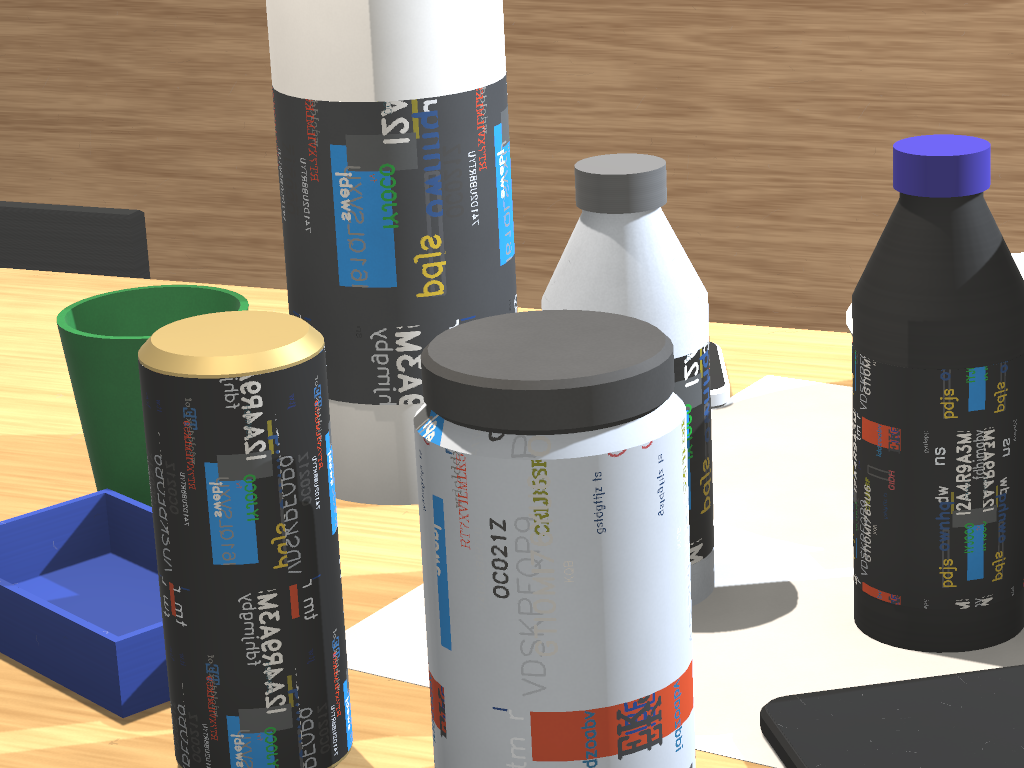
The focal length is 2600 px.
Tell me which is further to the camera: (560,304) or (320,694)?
(560,304)

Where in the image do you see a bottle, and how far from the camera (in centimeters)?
[939,412], 80.7 centimeters

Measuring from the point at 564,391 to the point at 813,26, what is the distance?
106.35 inches

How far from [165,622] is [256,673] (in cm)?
3.3

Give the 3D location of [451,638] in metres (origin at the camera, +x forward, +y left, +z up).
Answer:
(0.704, 0.016, -0.069)

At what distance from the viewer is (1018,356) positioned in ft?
2.665

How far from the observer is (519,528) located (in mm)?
680

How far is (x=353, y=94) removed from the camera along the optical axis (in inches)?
36.88

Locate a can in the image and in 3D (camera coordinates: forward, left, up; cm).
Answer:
[247, 540], at (73.2, 7.4, -4.4)

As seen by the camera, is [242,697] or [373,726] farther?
[373,726]

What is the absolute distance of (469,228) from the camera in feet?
3.153

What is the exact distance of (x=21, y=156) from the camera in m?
3.807

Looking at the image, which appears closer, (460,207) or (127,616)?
(127,616)

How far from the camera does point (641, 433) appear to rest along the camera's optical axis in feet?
2.240

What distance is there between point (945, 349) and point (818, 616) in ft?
0.371

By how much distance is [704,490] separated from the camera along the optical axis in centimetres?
87.2

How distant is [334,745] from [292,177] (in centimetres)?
27.3

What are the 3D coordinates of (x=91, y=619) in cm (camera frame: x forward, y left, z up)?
(88.4, 14.3, -8.0)

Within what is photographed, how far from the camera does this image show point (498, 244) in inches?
38.41
